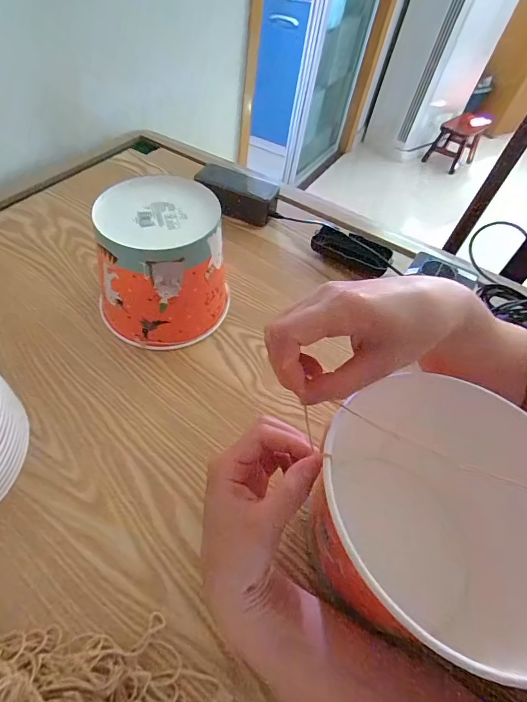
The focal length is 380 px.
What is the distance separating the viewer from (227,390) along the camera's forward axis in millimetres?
415

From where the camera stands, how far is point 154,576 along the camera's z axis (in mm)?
311

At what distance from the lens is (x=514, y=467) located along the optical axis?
345 mm

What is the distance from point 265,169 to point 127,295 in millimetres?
2305

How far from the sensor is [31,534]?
12.30 inches

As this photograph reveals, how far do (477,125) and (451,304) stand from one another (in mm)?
2584

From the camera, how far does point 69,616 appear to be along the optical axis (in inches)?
11.21

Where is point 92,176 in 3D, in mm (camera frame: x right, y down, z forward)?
(-304, -312, 617)

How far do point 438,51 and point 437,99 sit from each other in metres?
0.26

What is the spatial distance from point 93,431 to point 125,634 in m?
0.17

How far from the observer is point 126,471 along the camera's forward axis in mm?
351

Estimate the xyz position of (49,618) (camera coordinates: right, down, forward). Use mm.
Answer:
(-160, 194, 282)

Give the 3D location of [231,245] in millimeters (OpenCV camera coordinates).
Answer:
(-51, -161, 550)

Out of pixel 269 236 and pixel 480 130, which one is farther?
pixel 480 130

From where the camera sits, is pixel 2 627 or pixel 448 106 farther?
pixel 448 106

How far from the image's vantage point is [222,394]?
1.350ft

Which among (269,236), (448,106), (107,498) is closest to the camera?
(107,498)

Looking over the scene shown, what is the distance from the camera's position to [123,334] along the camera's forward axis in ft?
1.40

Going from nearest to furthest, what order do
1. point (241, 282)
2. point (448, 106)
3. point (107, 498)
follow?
point (107, 498), point (241, 282), point (448, 106)

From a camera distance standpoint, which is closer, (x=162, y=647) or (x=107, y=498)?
(x=162, y=647)

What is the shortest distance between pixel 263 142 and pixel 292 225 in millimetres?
1979

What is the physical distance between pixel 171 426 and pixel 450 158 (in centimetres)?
261.4

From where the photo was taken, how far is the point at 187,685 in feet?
0.91
